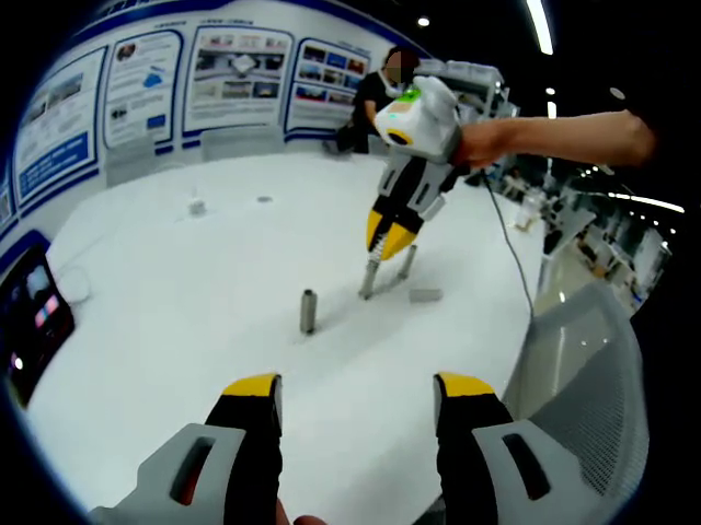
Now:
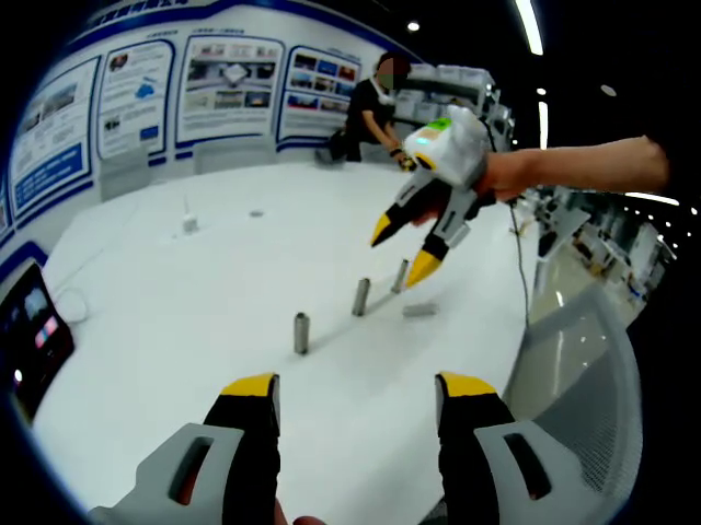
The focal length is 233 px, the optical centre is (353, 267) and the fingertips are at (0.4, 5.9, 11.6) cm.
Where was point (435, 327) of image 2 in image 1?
[440, 312]
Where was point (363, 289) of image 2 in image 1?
[370, 273]
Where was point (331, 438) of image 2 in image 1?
[334, 422]
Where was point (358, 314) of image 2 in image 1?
[365, 297]
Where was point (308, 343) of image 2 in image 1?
[315, 322]
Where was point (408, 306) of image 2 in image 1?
[414, 291]
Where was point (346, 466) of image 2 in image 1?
[348, 454]
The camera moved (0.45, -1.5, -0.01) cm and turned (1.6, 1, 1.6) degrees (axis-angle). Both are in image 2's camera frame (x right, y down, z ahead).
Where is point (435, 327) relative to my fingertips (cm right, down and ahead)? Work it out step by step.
In image 1: (440, 312)
Lens distortion: too large to triangulate
Estimated depth ~ 31.1 cm
Right of the camera ~ 11.6 cm
Down from the camera ~ 8.5 cm
Offset = (right, down, depth) - fingertips = (11.6, 8.5, 31.1) - (0.4, 5.9, 11.6) = (11.2, 2.6, 19.5) cm
Between the fingers? no
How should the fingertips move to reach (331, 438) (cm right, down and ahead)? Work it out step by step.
In image 1: (334, 422)
Lens distortion: too large to triangulate
Estimated depth ~ 17.0 cm
Right of the camera ~ -2.0 cm
Down from the camera ~ 15.5 cm
Offset = (right, down, depth) - fingertips = (-2.0, 15.5, 17.0) - (0.4, 5.9, 11.6) = (-2.4, 9.6, 5.4) cm
Between the fingers? no
